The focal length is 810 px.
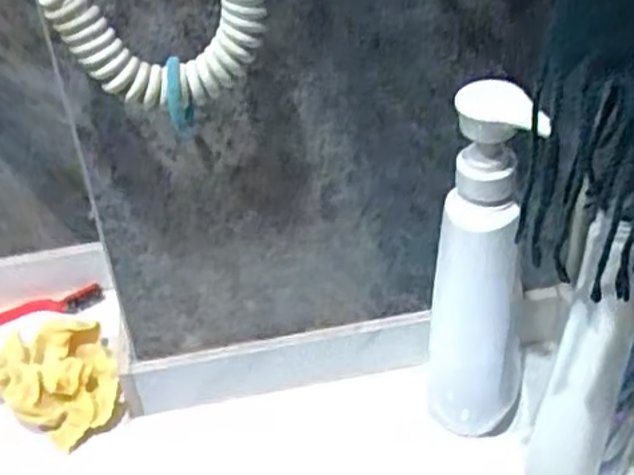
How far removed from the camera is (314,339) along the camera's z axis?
61.1cm

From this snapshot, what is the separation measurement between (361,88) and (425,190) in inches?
3.74

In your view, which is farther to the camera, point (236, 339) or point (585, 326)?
point (236, 339)

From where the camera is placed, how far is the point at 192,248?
551mm

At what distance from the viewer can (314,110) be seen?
19.67 inches

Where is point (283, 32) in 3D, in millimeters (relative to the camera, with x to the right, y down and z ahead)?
(-19, -119, 466)

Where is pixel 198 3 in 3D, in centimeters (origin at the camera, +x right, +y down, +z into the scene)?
(-6.6, -13.0, 44.4)

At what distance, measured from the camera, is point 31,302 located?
2.353ft

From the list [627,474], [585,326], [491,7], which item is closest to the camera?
[585,326]

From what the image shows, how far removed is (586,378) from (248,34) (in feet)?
0.873

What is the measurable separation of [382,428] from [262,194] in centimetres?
22.4

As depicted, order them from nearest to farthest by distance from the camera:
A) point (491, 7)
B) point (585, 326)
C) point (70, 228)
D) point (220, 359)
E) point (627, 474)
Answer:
point (585, 326)
point (491, 7)
point (627, 474)
point (220, 359)
point (70, 228)

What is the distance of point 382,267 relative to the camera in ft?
1.960

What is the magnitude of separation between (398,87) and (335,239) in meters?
0.124

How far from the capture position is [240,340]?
0.608m

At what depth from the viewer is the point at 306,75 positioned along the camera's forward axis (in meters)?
0.482

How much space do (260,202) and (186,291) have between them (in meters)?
0.090

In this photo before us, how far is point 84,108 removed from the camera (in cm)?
48.4

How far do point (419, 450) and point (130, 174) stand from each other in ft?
1.014

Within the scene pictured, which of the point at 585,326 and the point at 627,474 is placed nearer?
the point at 585,326

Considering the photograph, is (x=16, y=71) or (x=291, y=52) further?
(x=16, y=71)

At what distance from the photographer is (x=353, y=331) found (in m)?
0.613

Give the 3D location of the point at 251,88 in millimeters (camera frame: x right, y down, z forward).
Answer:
(-39, -89, 479)
